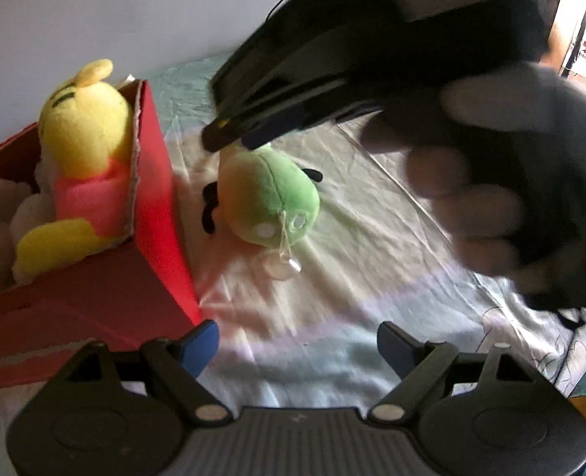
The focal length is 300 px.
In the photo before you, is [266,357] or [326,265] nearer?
[266,357]

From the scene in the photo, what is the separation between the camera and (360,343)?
212 mm

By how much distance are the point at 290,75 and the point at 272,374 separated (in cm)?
18.7

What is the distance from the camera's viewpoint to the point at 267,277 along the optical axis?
9.68 inches

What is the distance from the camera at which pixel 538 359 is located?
0.189 meters

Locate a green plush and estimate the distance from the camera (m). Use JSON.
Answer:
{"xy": [271, 193], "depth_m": 0.215}

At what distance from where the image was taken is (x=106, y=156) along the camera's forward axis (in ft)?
0.488

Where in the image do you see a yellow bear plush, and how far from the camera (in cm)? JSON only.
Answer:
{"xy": [86, 153], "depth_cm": 13.7}

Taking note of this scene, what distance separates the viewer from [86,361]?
0.235 feet

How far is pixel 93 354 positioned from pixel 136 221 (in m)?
0.074

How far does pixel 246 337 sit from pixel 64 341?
0.140 meters

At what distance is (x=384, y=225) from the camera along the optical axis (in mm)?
279

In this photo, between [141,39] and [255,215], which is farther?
[141,39]

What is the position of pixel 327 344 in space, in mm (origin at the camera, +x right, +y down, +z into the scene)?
(26, 79, 213)

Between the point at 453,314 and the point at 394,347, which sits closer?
the point at 394,347

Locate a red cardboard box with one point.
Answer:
(154, 209)

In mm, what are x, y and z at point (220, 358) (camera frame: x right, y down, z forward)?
(-54, 88, 205)

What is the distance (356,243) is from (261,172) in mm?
107

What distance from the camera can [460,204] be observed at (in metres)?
0.090

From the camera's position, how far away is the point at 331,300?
0.767 feet
